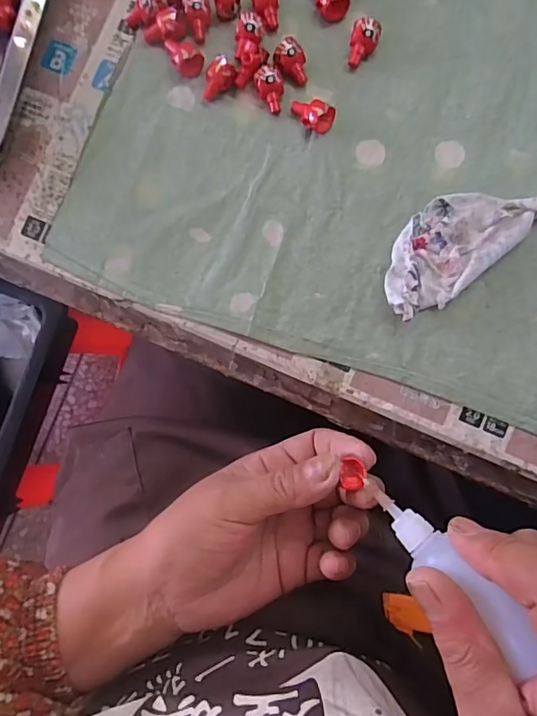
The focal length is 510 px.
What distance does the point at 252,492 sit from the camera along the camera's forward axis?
0.27 m

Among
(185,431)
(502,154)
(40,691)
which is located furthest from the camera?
(185,431)

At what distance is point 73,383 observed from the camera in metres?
1.09

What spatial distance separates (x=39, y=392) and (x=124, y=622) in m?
0.32

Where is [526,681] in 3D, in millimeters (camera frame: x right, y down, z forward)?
(102, 127, 202)

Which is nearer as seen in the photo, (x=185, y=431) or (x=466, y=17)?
(x=466, y=17)

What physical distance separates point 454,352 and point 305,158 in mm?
145

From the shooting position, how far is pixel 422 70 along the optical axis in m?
0.31

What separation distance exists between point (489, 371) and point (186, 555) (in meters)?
0.20

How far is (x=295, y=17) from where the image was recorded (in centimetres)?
31.5

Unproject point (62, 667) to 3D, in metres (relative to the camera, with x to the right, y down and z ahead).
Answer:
(-0.107, 0.161, 0.267)

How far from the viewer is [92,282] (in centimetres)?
31.1

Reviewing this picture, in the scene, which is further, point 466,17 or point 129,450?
point 129,450

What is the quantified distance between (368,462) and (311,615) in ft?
0.38

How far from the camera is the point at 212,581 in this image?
26.6 cm

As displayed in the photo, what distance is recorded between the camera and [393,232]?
303mm

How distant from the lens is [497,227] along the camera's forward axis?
0.29 m

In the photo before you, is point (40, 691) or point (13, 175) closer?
point (40, 691)

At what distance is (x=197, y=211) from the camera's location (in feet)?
1.01

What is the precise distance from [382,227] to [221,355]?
12.4 cm

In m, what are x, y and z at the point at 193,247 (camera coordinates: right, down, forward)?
(-0.045, -0.067, 0.309)

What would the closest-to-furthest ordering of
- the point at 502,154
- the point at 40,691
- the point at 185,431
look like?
the point at 40,691
the point at 502,154
the point at 185,431

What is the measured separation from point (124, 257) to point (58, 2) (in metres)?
0.17
